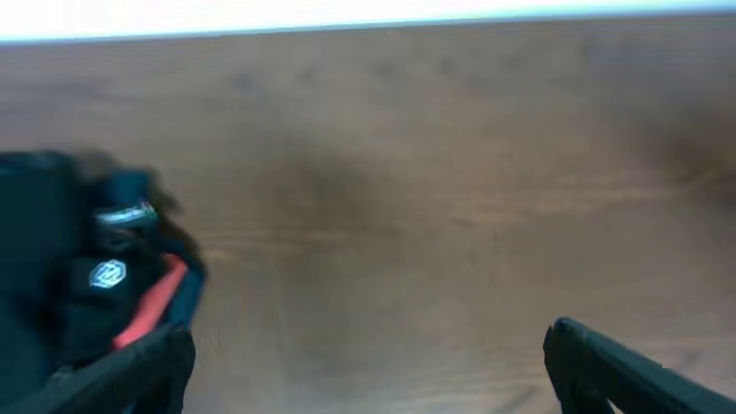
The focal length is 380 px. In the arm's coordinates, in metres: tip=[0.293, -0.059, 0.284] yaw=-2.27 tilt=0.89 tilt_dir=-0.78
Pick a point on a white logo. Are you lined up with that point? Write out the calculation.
White logo: at (108, 271)
Spot straight below the gripper: (335, 369)
Error right in the picture ≈ -0.173 m
Error up in the picture ≈ 0.060 m
Picture right, in the arm's axes = (cos(yaw), sin(yaw)) = (cos(-2.27), sin(-2.27)) = (-0.644, -0.765)
Picture up, in the arm's axes = (-sin(yaw), cos(yaw)) = (0.765, -0.644)
Move = error right × picture right + error up × picture up = -0.173 × (-0.644, -0.765) + 0.060 × (0.765, -0.644) = (0.157, 0.094) m
New position = tip + move = (0.293, -0.059) + (0.157, 0.094) = (0.450, 0.035) m
Distance to move = √(0.157² + 0.094²) = 0.183 m
Lined up (within 0.02 m)? 0.183 ≥ 0.02, so no
